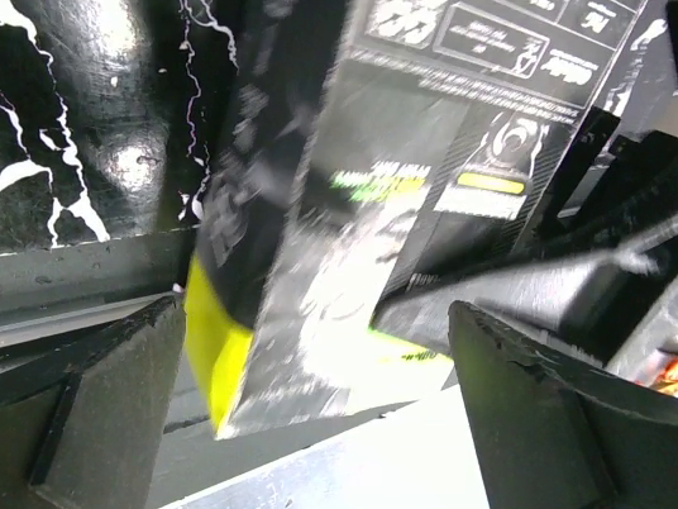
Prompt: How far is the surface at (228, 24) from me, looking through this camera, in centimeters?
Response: 14.2 centimeters

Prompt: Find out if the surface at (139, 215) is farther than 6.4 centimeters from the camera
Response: yes

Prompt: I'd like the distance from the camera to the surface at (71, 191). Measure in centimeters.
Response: 14.4 centimeters

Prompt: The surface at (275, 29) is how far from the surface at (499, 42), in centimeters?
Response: 5.9 centimeters

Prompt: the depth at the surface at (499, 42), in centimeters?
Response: 12.9 centimeters

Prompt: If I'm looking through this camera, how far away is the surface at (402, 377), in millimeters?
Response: 199 millimeters

